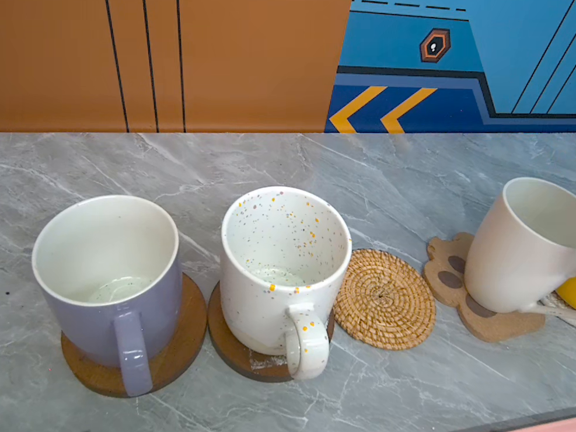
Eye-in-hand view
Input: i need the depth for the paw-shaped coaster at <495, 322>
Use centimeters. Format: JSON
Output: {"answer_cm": 37}
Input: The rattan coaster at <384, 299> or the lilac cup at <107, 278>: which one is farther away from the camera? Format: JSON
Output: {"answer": "rattan coaster"}
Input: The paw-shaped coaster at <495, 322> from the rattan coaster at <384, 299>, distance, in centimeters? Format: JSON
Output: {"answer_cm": 11}
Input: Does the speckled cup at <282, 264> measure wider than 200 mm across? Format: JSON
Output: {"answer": false}
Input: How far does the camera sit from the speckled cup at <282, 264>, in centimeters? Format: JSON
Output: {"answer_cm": 35}
